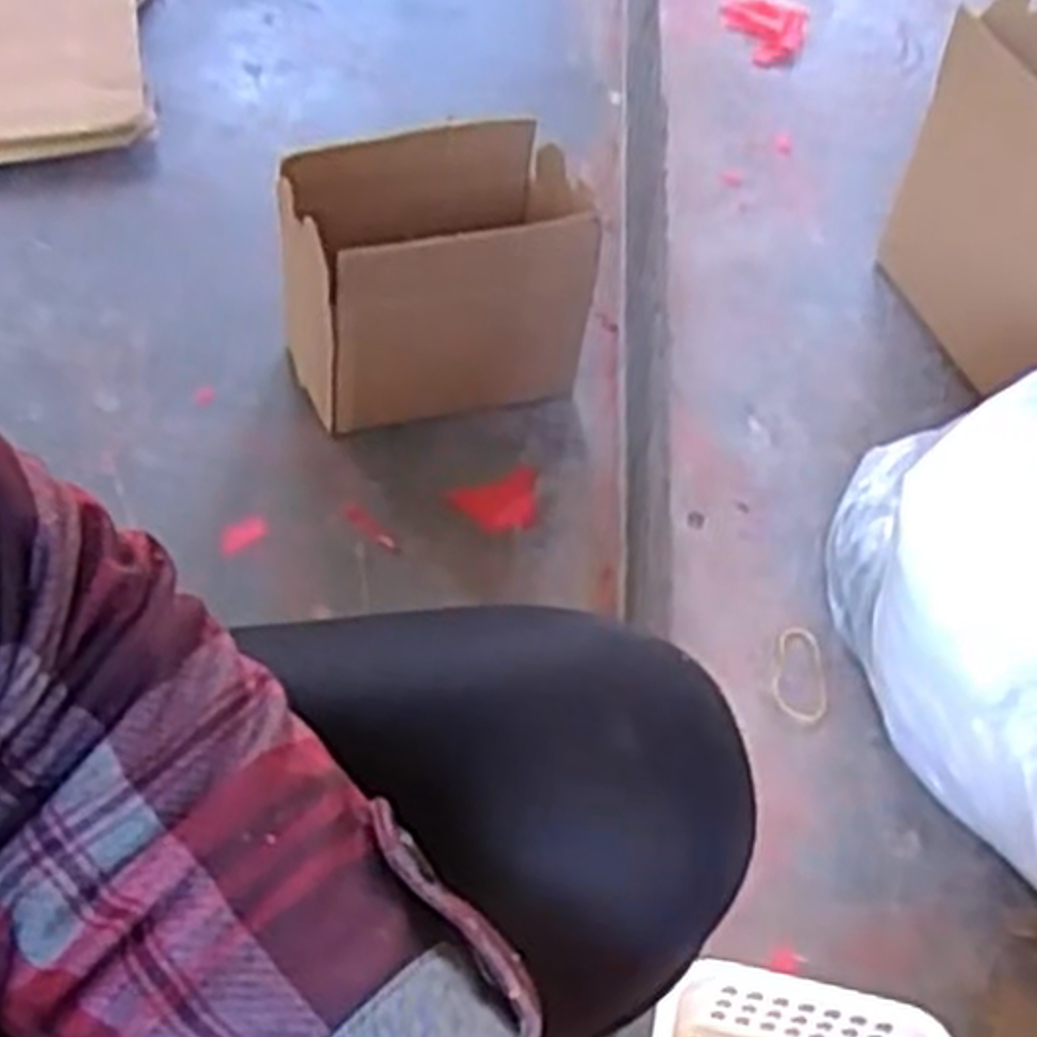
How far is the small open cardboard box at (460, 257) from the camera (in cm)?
98.7
